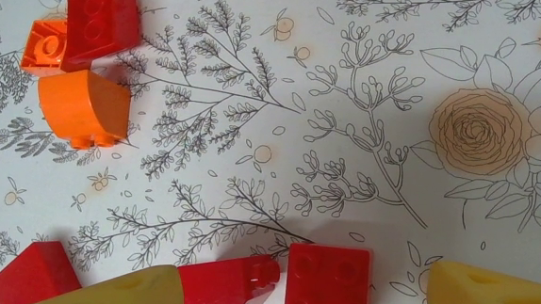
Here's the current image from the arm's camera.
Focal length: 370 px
The red lego at pixel (104, 23) doesn't move. Which way, right or left, does the red square plastic brick at pixel (328, 277) need to travel in the image to reach it?
(1) right
(2) left
2
From what you can see on screen, is the red square plastic brick at pixel (328, 277) up or down from the red lego at pixel (104, 23)?
(1) up
(2) down
2
Would the fingertips overshoot the red lego at pixel (104, 23) if the gripper advanced 7 cm?
(1) Yes
(2) No
2
Does moving the gripper forward 1 cm result in the fingertips stopping short of the red square plastic brick at pixel (328, 277)?
(1) Yes
(2) No
1
